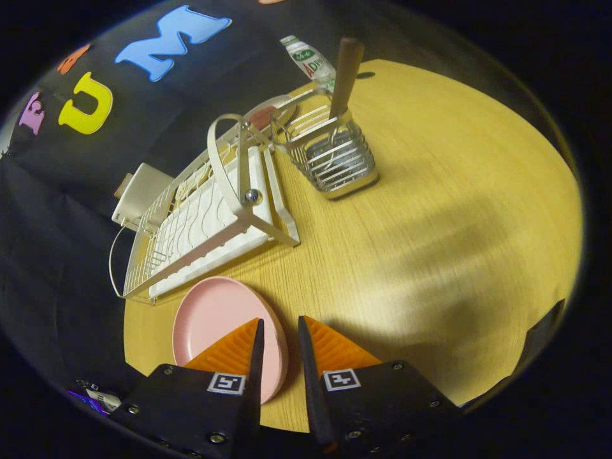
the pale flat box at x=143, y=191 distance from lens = 46cm
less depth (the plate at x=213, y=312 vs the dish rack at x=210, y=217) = the plate
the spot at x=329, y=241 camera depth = 20cm
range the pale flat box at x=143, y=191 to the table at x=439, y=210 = 67cm
